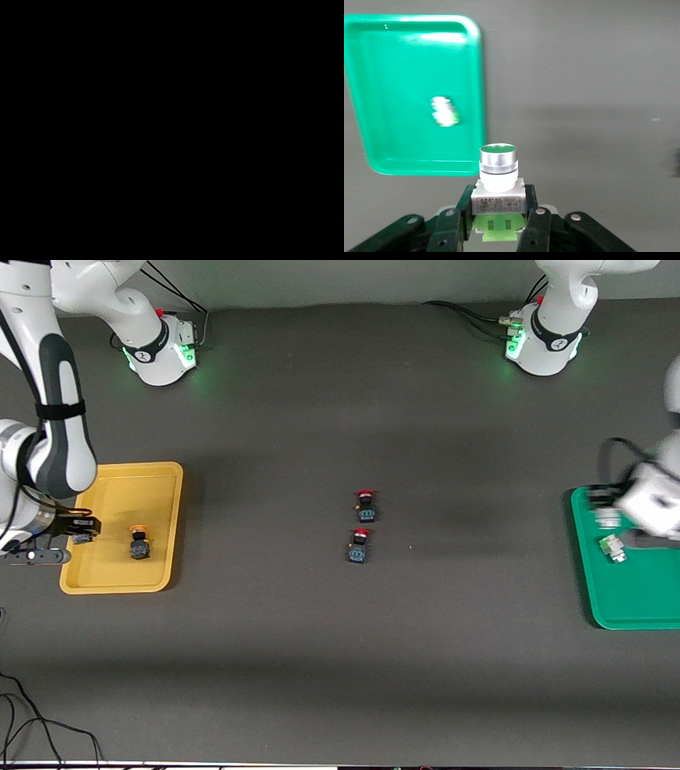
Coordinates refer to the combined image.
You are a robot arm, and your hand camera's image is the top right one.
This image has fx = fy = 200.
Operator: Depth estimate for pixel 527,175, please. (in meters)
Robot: approximately 0.495 meters
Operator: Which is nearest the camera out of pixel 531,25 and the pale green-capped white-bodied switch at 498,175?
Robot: the pale green-capped white-bodied switch at 498,175
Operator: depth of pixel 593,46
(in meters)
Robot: approximately 0.401 meters
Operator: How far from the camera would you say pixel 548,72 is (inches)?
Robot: approximately 16.5 inches
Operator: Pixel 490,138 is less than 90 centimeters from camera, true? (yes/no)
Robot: yes
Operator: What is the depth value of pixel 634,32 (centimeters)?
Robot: approximately 39.1 centimeters
